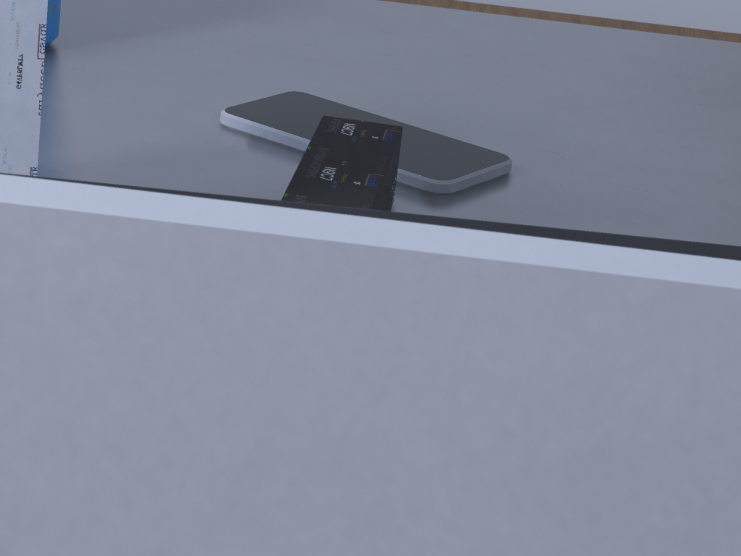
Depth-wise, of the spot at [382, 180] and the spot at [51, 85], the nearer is the spot at [382, 180].
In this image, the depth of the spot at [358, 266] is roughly 51.8 cm.
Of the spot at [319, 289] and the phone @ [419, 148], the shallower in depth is the spot at [319, 289].
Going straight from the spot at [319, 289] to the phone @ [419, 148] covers 71.0 cm.
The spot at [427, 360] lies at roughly 52.5 cm from the camera.
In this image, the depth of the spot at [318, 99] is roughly 129.3 cm.
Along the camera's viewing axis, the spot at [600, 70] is 146.1 cm out.
